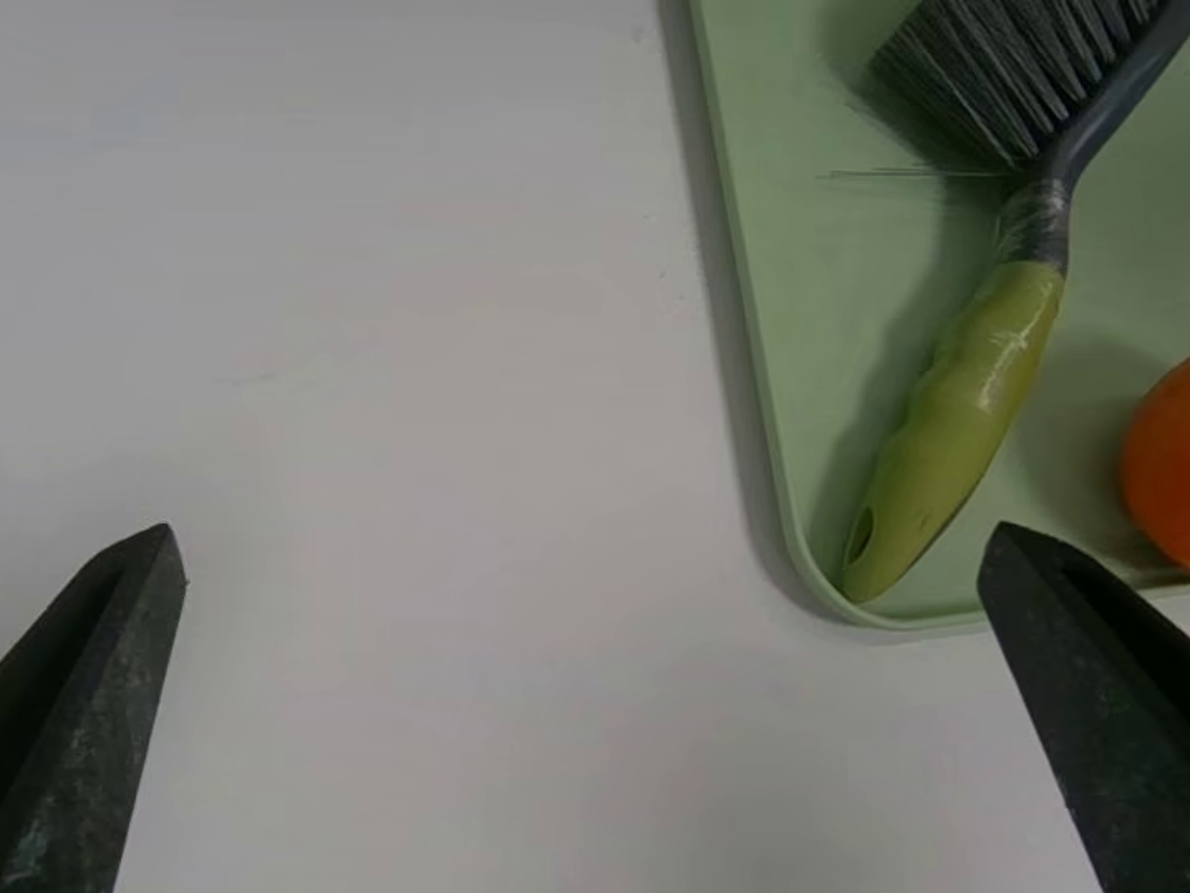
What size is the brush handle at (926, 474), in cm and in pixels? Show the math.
True size ≈ 11.7 cm
Edges: (860, 602), (1038, 261)
Apparent size = sqrt((1038 - 860)^2 + (602 - 261)^2) = 385 px
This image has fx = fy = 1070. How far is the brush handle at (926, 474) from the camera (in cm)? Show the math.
Depth = focal length * true size / apparent size = 1070 * 11.7 / 385 = 32.5 cm
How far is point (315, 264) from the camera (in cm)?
31.2
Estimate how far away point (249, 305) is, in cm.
30.7
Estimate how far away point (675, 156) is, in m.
0.34
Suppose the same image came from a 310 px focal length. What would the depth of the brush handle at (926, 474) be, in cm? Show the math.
Depth = focal length * true size / apparent size = 310 * 11.7 / 385 = 9.4 cm
